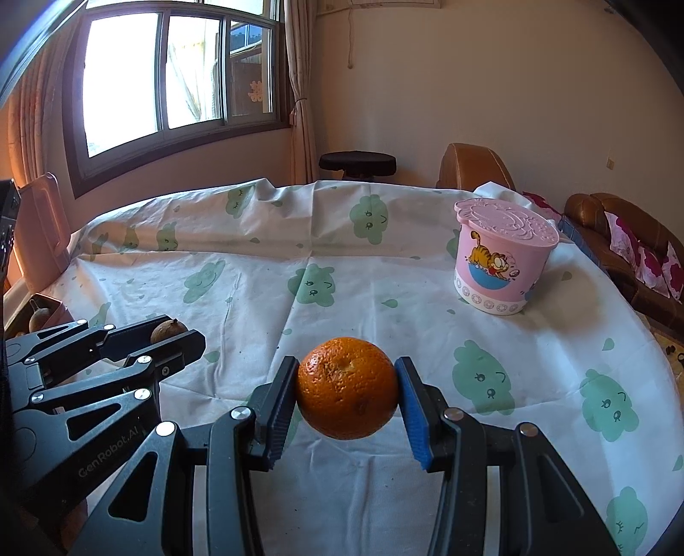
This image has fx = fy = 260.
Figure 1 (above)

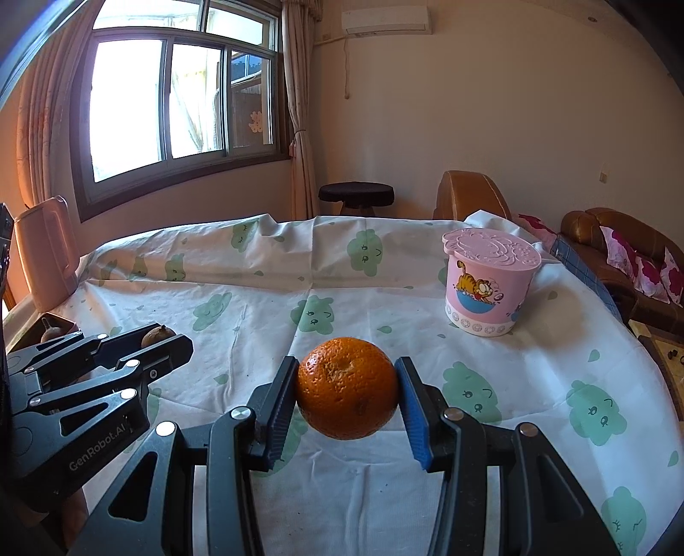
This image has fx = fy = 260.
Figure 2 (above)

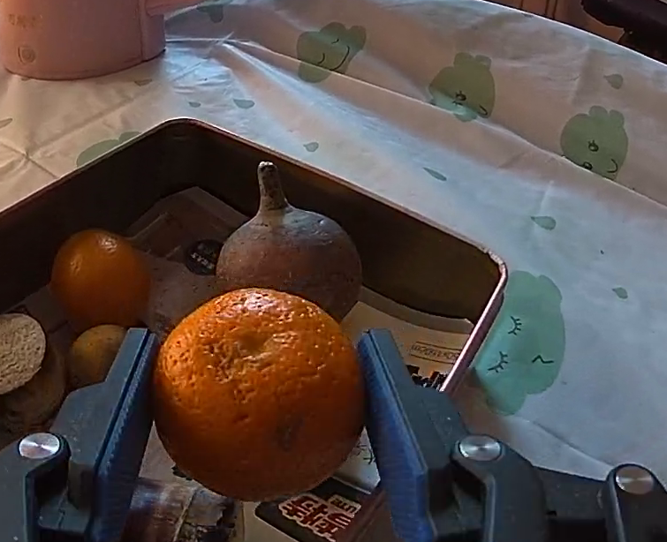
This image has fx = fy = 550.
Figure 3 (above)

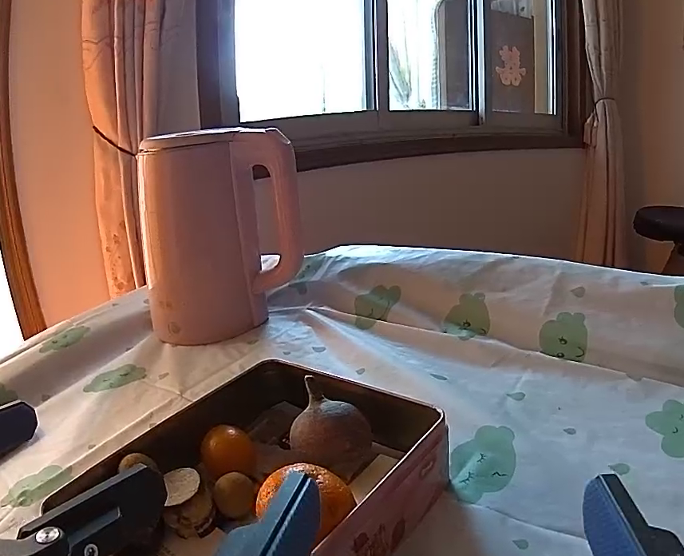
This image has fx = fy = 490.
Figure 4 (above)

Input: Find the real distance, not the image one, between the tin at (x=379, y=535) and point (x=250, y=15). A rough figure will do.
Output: Approx. 1405 millimeters.
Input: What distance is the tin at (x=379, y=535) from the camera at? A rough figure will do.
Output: Approx. 207 millimeters.
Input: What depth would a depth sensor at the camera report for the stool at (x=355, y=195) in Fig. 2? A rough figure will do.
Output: Approx. 1856 millimeters.
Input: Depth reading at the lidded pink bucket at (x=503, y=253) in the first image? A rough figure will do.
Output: Approx. 179 millimeters.
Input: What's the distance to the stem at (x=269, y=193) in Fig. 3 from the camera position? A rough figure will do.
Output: Approx. 177 millimeters.
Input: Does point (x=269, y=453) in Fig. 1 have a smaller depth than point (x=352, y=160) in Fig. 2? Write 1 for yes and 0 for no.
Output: 1
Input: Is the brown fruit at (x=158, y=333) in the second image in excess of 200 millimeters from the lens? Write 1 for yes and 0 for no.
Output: 0
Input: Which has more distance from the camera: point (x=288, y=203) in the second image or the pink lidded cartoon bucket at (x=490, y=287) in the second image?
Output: Point (x=288, y=203) in the second image.
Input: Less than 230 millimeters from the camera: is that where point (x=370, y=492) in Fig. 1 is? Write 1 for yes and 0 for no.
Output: 1
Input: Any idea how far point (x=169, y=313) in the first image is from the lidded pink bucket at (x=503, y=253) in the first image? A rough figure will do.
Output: Approx. 303 millimeters.
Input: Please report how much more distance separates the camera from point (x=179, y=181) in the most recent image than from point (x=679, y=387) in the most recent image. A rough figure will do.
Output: Approx. 153 millimeters.
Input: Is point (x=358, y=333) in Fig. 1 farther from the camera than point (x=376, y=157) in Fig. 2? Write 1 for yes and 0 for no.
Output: 0
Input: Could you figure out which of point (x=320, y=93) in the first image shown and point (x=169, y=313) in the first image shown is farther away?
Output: Point (x=320, y=93) in the first image shown.
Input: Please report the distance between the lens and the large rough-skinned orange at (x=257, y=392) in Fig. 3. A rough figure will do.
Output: Approx. 97 millimeters.
